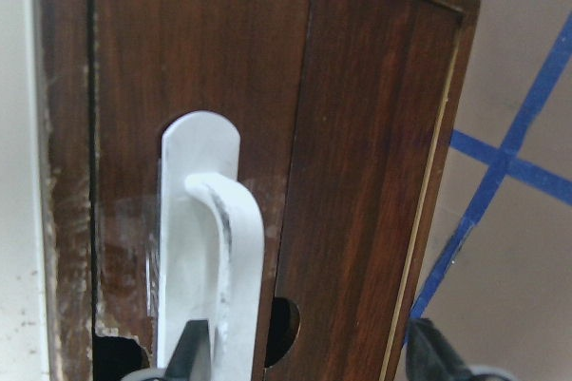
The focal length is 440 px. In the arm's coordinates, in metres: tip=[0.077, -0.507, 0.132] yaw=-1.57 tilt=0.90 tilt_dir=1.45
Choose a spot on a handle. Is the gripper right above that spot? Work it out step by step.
Handle: at (225, 284)
Spot straight below the gripper: (492, 278)
Gap right in the picture ~ -0.003 m
Gap up in the picture ~ 0.022 m
Picture right, in the arm's axes = (cos(yaw), sin(yaw)) = (cos(-1.57), sin(-1.57)) = (0.001, -1.000)
Picture up, in the arm's axes = (-sin(yaw), cos(yaw)) = (1.000, 0.001)
Move = gap right * picture right + gap up * picture up = -0.003 * (0.001, -1.000) + 0.022 * (1.000, 0.001) = (0.022, 0.003) m
Target = tip + move = (0.077, -0.507) + (0.022, 0.003) = (0.099, -0.504) m
Length of the move = sqrt(0.022**2 + 0.003**2) = 0.022 m
Lined up (within 0.02 m)? 0.022 >= 0.02, so no
